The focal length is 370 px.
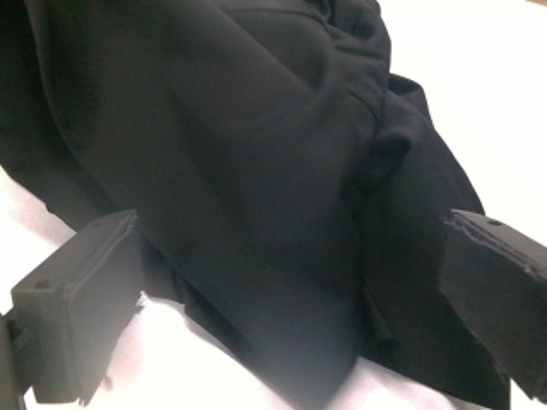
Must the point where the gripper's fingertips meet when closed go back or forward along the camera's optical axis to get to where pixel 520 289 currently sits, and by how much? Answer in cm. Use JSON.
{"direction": "back", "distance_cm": 4.0}

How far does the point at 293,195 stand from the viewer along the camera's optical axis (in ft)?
0.45

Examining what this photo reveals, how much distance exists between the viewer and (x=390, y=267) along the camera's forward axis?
0.433 ft

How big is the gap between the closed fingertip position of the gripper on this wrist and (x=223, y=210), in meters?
0.04

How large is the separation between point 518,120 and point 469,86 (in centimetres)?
3.7

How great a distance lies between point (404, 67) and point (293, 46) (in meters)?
0.12

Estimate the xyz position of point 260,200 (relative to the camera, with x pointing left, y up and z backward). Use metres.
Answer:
(0.005, 0.002, -0.135)

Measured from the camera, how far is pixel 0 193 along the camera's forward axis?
0.17 m

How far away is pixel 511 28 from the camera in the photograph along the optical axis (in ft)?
0.96

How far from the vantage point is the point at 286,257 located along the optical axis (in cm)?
13.3

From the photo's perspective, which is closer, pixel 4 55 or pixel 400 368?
pixel 400 368

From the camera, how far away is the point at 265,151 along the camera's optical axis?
5.33 inches

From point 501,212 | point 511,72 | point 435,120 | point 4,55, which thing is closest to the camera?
point 4,55

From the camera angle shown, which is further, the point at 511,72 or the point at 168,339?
the point at 511,72

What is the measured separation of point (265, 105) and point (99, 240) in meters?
0.08

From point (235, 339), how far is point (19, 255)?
0.10 meters

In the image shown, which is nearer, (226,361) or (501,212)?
(226,361)

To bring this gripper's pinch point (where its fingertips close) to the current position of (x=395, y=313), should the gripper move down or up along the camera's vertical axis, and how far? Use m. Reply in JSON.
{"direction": "down", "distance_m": 0.030}

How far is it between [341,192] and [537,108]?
0.525ft

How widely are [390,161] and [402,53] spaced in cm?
15.0

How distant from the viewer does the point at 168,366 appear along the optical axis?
120 millimetres

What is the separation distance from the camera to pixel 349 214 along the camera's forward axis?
0.477ft

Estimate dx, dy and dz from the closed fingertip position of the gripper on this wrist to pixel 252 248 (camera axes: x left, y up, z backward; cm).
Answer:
(1.2, -0.9, -2.2)

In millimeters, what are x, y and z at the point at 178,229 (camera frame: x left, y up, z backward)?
(37, -10, -143)

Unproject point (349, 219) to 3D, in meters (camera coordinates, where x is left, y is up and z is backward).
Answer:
(-0.029, -0.006, -0.145)

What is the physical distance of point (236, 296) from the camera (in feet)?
0.43

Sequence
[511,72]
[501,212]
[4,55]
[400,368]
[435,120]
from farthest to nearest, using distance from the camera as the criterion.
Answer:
[511,72] → [435,120] → [501,212] → [4,55] → [400,368]
